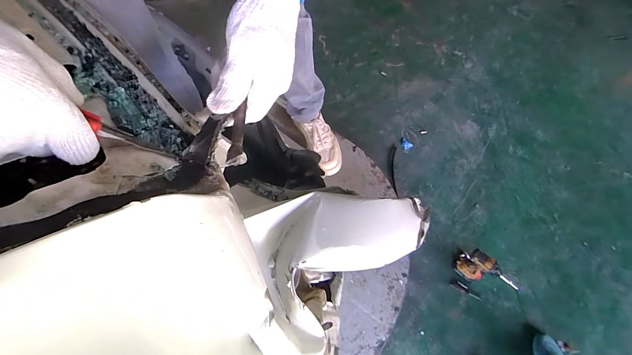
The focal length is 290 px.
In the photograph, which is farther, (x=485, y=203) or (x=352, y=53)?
(x=352, y=53)

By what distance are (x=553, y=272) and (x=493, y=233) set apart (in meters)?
0.30

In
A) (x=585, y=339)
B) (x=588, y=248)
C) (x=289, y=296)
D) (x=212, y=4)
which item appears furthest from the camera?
(x=212, y=4)

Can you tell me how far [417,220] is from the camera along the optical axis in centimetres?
33.0

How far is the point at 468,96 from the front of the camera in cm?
190.3

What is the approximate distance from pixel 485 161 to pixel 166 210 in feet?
6.30

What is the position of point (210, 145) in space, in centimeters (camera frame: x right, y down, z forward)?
(-9.1, -2.7, 25.2)

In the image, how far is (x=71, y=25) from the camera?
308mm

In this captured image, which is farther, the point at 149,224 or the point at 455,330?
the point at 455,330

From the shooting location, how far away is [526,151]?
166.1cm

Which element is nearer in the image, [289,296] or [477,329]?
[289,296]

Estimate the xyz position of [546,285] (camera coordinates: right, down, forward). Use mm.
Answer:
(1096, 514, 1389)

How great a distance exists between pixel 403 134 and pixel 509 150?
606 mm

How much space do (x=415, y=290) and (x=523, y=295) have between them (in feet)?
1.66

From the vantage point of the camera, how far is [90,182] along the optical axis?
0.700 feet

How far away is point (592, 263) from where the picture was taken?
1.40 m

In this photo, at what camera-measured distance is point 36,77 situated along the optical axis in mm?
175

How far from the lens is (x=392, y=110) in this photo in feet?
6.14

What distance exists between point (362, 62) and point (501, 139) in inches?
40.03

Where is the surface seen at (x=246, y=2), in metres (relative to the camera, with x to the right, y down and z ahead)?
(-0.062, -0.158, 0.263)

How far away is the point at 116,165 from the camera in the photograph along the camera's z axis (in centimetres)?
23.1

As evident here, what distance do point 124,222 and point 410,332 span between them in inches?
55.79

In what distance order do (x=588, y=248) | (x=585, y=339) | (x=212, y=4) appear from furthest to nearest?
(x=212, y=4) > (x=588, y=248) > (x=585, y=339)
